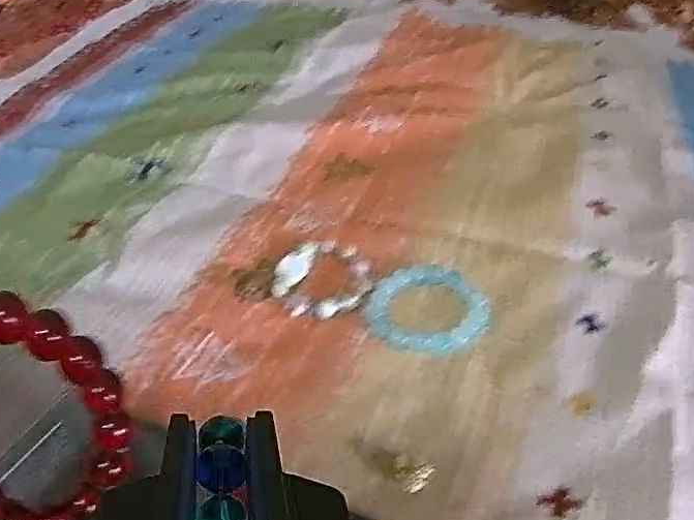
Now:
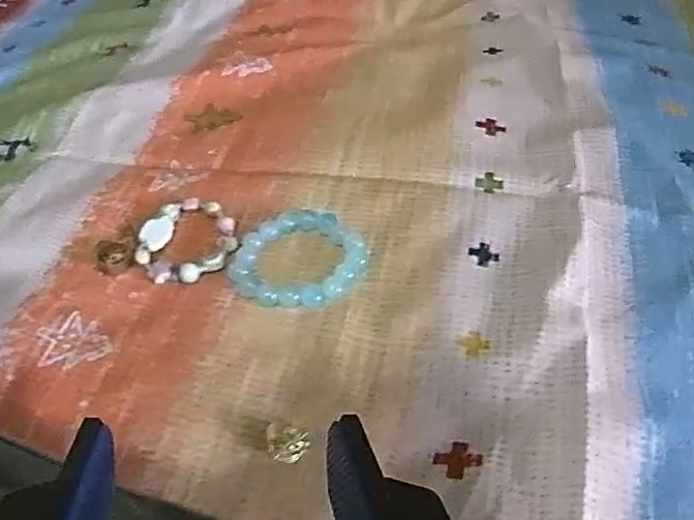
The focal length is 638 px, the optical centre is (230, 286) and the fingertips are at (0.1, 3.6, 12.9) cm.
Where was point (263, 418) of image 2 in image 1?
[391, 449]
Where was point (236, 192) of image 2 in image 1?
[368, 241]
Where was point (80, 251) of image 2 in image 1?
[216, 276]
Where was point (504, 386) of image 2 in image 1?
[602, 443]
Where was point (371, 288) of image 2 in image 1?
[491, 343]
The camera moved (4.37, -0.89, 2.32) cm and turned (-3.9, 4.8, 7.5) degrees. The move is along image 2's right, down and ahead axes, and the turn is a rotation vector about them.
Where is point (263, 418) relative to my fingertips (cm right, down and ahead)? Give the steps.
In image 1: (391, 449)
Lens distortion: too large to triangulate
Estimated depth ~ 26.5 cm
Right of the camera = (x - centre x) * depth / focal length = (263 - 230) * 26.5 / 638 = 1.4 cm
Down from the camera = (y - centre y) * depth / focal length = (418 - 286) * 26.5 / 638 = 5.5 cm
From the fingertips = (right, down, depth) - fingertips = (1.4, 5.5, 26.5) - (0.1, 3.6, 12.9) = (1.3, 1.9, 13.6) cm
Between the fingers? no
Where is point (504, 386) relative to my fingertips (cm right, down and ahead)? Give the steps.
In image 1: (602, 443)
Lens distortion: too large to triangulate
Estimated depth ~ 25.2 cm
Right of the camera ~ 11.7 cm
Down from the camera ~ 4.2 cm
From the fingertips = (right, down, depth) - fingertips = (11.7, 4.2, 25.2) - (0.1, 3.6, 12.9) = (11.6, 0.6, 12.3) cm
Between the fingers? no
